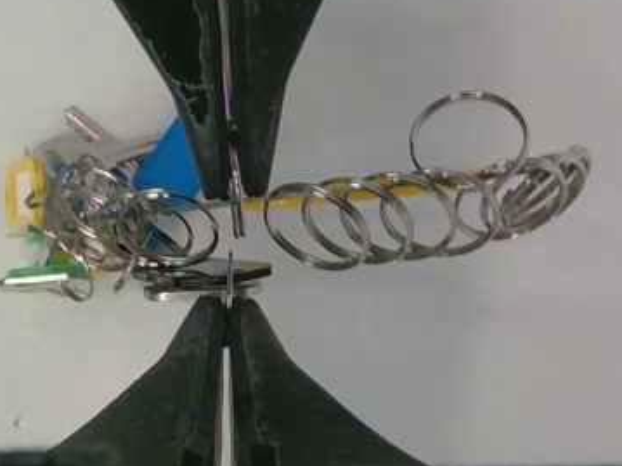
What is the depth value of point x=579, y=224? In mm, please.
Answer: Point x=579, y=224 sits 364mm from the camera.
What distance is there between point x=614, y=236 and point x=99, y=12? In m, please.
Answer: Point x=614, y=236 and point x=99, y=12 sit about 0.261m from each other.
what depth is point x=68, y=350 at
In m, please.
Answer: The distance between the lens and point x=68, y=350 is 0.262m.
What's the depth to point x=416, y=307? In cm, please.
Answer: Point x=416, y=307 lies at roughly 32.6cm from the camera.
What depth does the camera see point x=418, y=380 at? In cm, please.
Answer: In camera coordinates, point x=418, y=380 has a depth of 32.7cm.
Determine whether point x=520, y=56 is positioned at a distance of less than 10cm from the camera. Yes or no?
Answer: No
